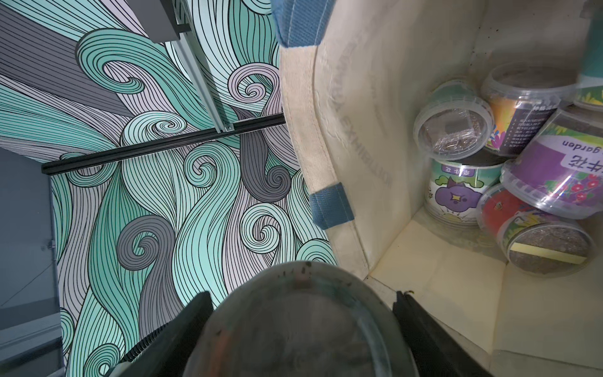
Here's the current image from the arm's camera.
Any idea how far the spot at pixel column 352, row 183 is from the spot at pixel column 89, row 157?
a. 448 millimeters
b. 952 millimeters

b. 952 millimeters

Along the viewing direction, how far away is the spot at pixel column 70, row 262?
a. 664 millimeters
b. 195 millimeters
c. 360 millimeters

a. 664 millimeters

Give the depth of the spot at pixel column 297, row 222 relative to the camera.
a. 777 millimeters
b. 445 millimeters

a. 777 millimeters

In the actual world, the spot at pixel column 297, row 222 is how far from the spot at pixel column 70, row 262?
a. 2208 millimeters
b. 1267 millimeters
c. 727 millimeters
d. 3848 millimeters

c. 727 millimeters

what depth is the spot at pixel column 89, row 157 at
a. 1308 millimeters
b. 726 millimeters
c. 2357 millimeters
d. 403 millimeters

b. 726 millimeters

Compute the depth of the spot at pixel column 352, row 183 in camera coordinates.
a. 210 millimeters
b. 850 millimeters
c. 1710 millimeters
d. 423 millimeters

a. 210 millimeters

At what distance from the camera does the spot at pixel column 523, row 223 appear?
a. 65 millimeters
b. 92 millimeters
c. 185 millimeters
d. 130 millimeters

c. 185 millimeters

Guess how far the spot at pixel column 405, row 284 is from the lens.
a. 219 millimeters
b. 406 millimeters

a. 219 millimeters

